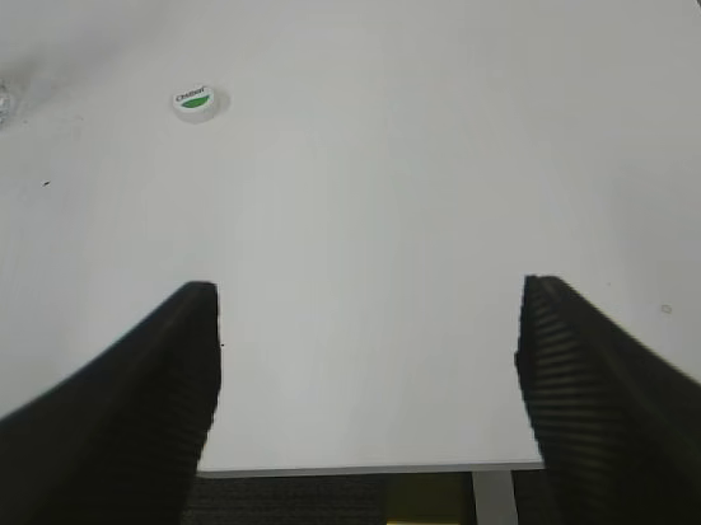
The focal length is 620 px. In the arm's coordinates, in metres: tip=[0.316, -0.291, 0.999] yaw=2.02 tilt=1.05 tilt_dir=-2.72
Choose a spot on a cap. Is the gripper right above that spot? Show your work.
Cap: pixel (199, 103)
Where the gripper would land: (349, 523)
Offset right in the picture: about -0.110 m
Offset up in the picture: about 0.272 m
Picture right, in the arm's axes = (cos(yaw), sin(yaw)) = (cos(2.02), sin(2.02)) = (-0.434, 0.901)
Picture up, in the arm's axes = (-sin(yaw), cos(yaw)) = (-0.901, -0.434)
Move = offset right * picture right + offset up * picture up = -0.110 * (-0.434, 0.901) + 0.272 * (-0.901, -0.434) = (-0.197, -0.217) m
New position = tip + move = (0.316, -0.291) + (-0.197, -0.217) = (0.119, -0.508) m
Distance to move = sqrt((-0.197)^2 + (-0.217)^2) = 0.293 m
Lined up (within 0.02 m)? 0.293 >= 0.02, so no
